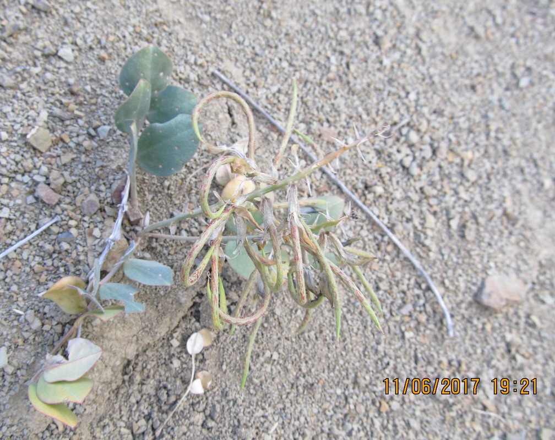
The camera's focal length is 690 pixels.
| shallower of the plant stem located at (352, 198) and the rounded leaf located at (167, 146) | The rounded leaf |
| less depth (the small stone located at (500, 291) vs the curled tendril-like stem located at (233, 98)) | The curled tendril-like stem |
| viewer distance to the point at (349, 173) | 0.311 m |
